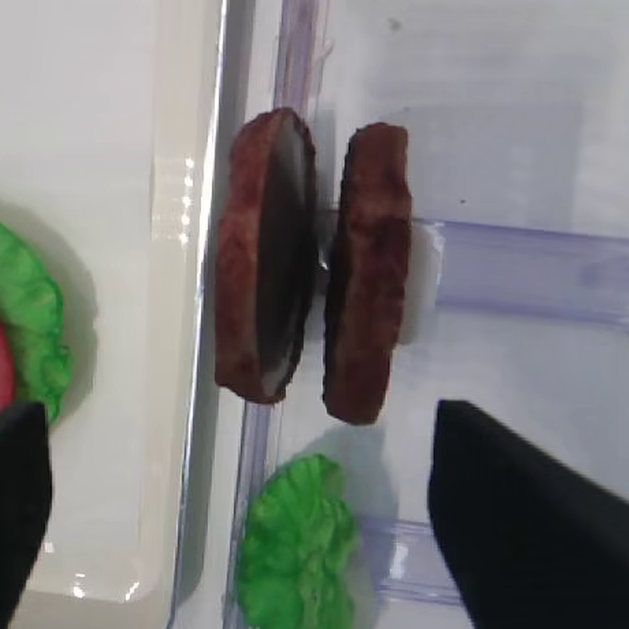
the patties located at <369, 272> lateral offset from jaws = 3.3 centimetres to the right
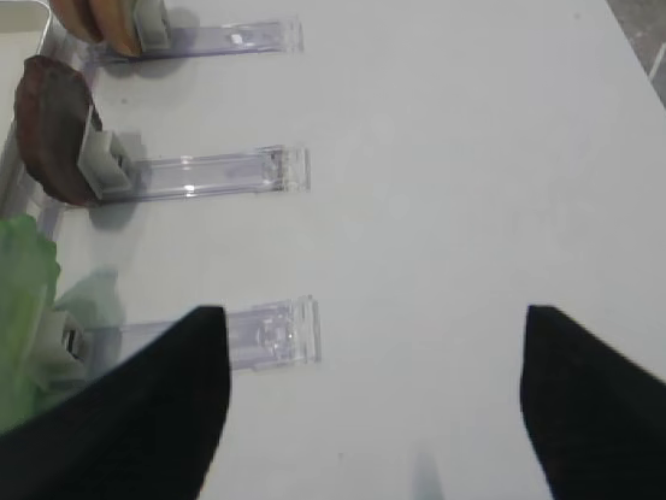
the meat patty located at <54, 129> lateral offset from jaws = 18.2 centimetres to the left
